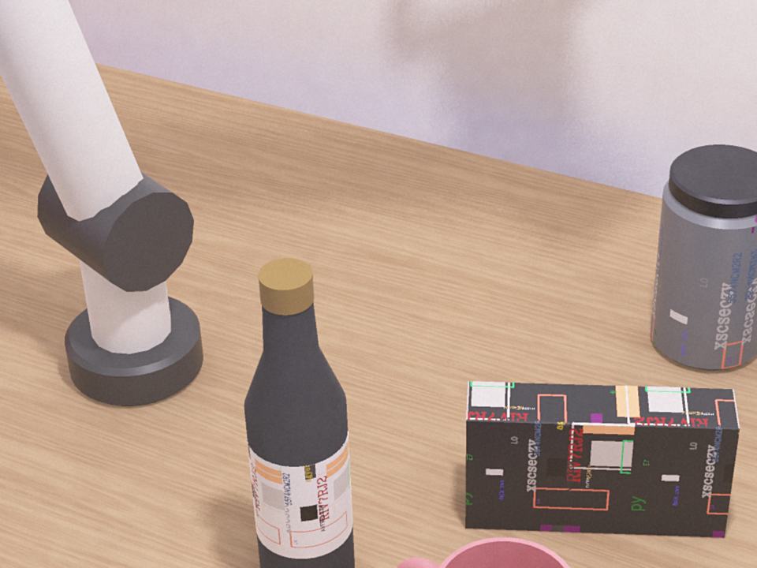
> At what distance from the camera does the spot at column 669, row 153 appear?
140.9 cm
> Camera distance of the bottle at column 297, row 432?
91.6 cm
> So how far away from us is the box at column 600, row 458 in this picture?
100.1 cm
> camera to the jar at column 708, row 259 distance pls
110.7 cm
> Judge whether the spot at column 226, row 238 lies more than 300 cm away from the camera.
Nope
> Give an estimate of the distance between the bottle at column 297, row 432 and the spot at column 317, row 516.
6.8 cm
> Find the depth of the spot at column 31, row 131.
103.1 cm
